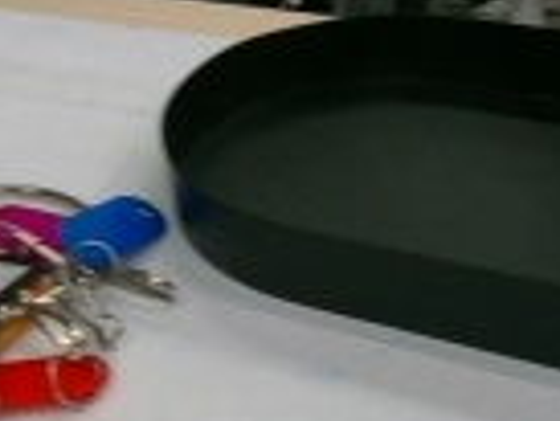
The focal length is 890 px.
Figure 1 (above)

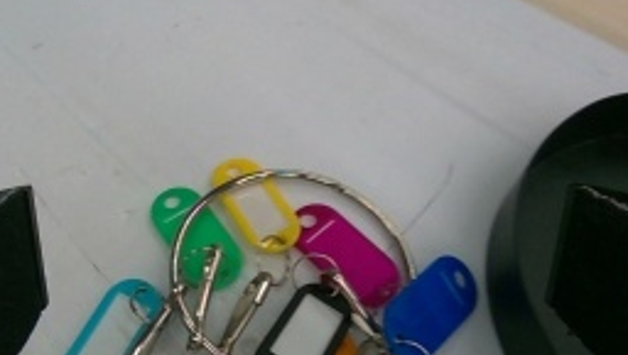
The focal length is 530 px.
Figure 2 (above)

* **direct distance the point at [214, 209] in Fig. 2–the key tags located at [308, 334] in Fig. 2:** 62 millimeters
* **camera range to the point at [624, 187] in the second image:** 227 millimeters
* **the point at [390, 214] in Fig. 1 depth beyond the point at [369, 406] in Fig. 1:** 71 millimeters
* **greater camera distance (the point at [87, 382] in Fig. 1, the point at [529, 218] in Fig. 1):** the point at [529, 218] in Fig. 1
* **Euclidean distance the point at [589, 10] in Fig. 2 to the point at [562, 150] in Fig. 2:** 123 millimeters
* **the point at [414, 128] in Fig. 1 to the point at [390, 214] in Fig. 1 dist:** 60 millimeters
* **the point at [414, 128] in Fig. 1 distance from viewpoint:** 360 millimeters
